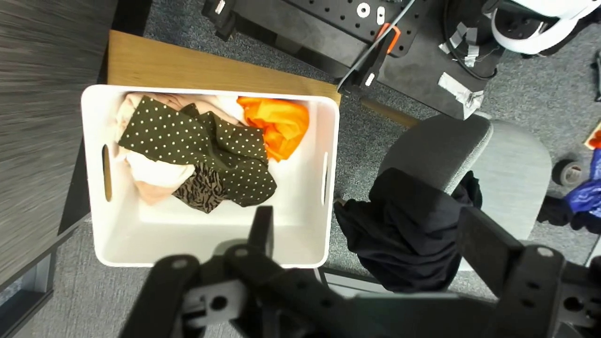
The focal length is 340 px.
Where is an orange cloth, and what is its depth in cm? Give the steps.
Position in the image: (279, 125)
Edge pixels: (269, 158), (274, 99)
Span in pixels = sqrt((274 - 269)^2 + (158 - 99)^2) = 59 px
True span ≈ 11.5 cm
Distance = focal length * true span / span in pixels = 340 * 11.5 / 59 = 66.3 cm
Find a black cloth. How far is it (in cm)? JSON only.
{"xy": [404, 230], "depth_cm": 60.9}
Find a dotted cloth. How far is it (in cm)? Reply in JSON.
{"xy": [178, 135], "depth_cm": 56.3}
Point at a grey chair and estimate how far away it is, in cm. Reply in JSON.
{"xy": [432, 146], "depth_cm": 75.8}
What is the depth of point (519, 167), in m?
0.94
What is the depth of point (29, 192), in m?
0.87
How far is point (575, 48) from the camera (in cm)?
135.9
